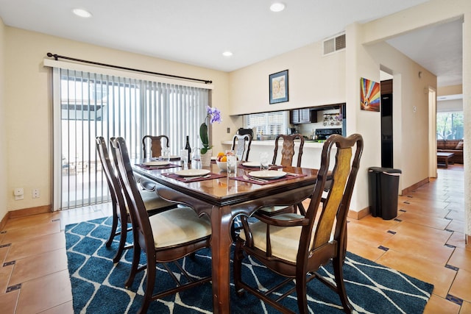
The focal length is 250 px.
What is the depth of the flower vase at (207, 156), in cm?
234.2
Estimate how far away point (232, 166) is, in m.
1.781
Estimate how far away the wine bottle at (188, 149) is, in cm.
284.7
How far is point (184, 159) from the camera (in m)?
2.412
